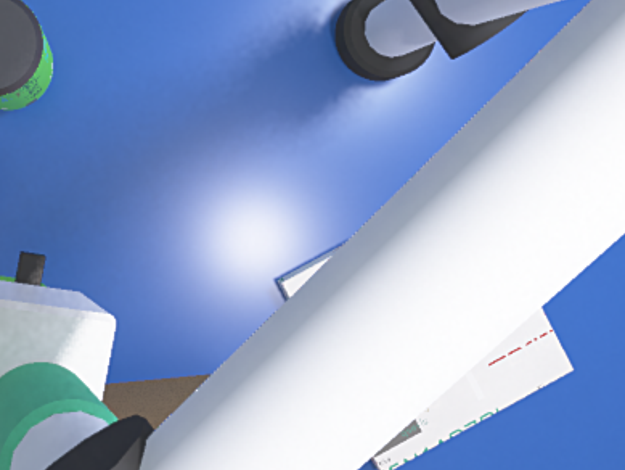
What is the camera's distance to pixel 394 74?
2.308 feet

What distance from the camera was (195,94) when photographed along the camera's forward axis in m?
0.706

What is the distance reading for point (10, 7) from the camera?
55.7 centimetres

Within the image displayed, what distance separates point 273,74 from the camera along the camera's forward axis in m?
0.718

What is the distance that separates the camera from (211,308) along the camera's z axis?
71.8 centimetres

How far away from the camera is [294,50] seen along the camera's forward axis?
0.720m

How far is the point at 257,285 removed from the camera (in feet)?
2.376

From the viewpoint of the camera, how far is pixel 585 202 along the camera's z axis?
8.03 inches

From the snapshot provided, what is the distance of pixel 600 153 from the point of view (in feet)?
0.660
